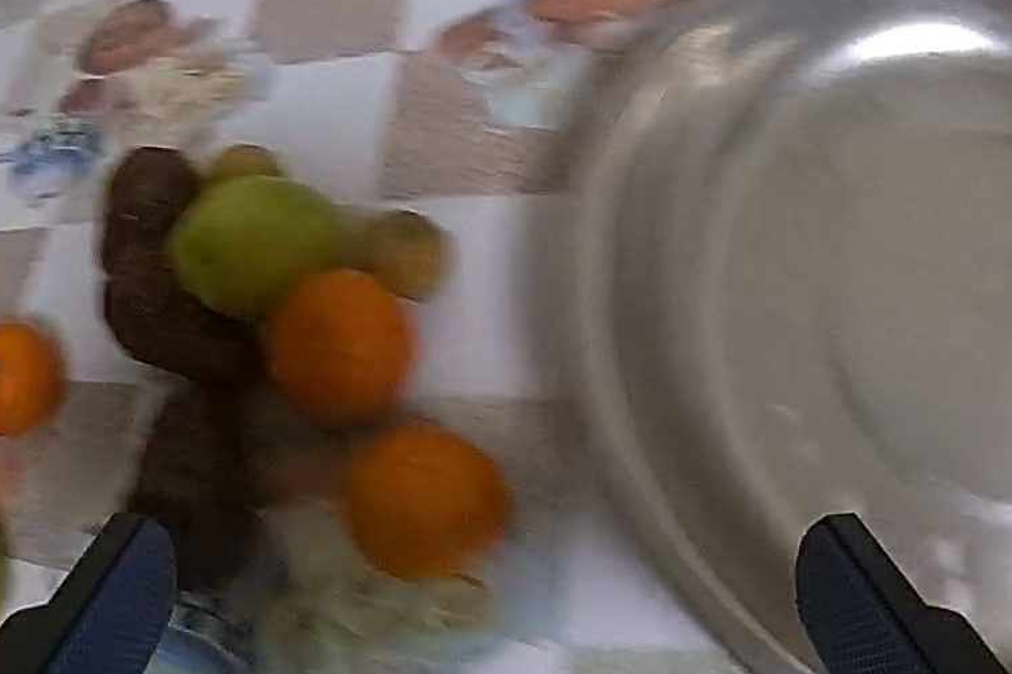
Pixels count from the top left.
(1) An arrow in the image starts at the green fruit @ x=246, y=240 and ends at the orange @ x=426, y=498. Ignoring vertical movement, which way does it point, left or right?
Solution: right
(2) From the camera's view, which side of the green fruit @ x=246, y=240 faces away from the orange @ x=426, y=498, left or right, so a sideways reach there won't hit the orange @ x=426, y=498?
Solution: left
